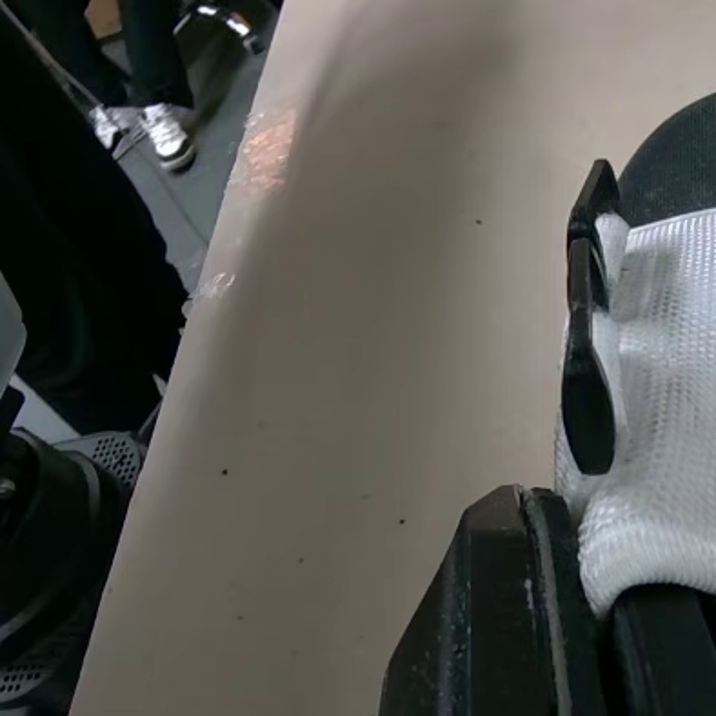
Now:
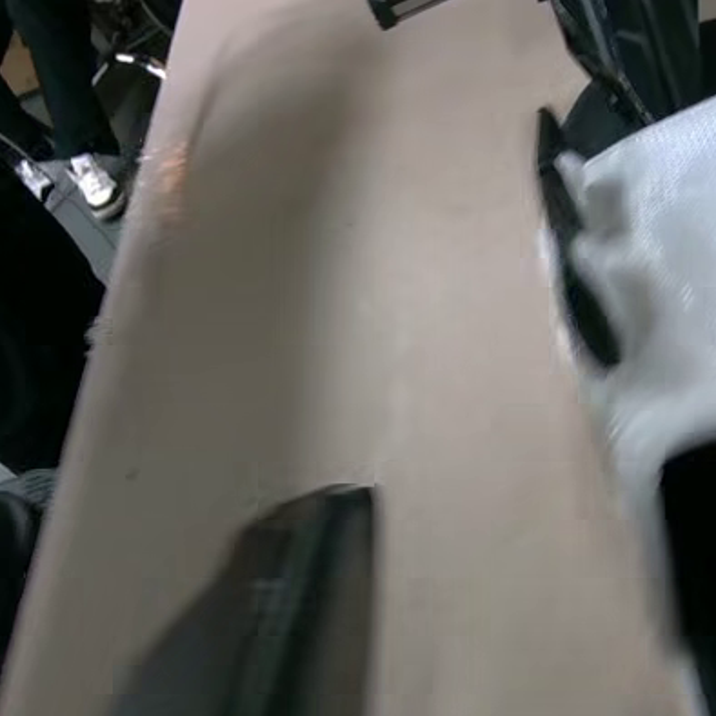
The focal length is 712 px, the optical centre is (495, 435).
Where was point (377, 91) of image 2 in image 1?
[511, 75]
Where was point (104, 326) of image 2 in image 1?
[199, 303]
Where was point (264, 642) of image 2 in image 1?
on the gripper
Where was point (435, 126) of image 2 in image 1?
[581, 120]
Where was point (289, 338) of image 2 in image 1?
[411, 346]
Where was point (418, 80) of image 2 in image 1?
[560, 67]
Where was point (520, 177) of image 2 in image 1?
hidden
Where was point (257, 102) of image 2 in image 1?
[373, 73]
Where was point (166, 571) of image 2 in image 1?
[265, 602]
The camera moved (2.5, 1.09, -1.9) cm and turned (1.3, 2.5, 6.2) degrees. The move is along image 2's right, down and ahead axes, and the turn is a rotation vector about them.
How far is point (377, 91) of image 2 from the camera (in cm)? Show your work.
In image 1: (511, 75)
Lens distortion: small
Without the rotation = (511, 75) rotated by (-1.3, -2.5, -6.2) degrees = (442, 97)
Parallax in x = 442 - 377 = 65 px
Pixels from centre = 442 - 495 = -53 px
Depth = (focal length × move right - pixels from centre × move ahead) / parallax = (712 × 2.5 - (-53) × (-1.9)) / 65 = (1780 - 100.7) / 65 = 1679.3 / 65 = 25.8 cm
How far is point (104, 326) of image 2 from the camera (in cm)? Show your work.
In image 1: (199, 303)
Lens distortion: small
Without the rotation = (199, 303) rotated by (-1.3, -2.5, -6.2) degrees = (151, 352)
Parallax in x = 151 - 104 = 47 px
Pixels from centre = 151 - 495 = -344 px
Depth = (focal length × move right - pixels from centre × move ahead) / parallax = (712 × 2.5 - (-344) × (-1.9)) / 47 = (1780 - 653.6) / 47 = 1126.4 / 47 = 24.0 cm
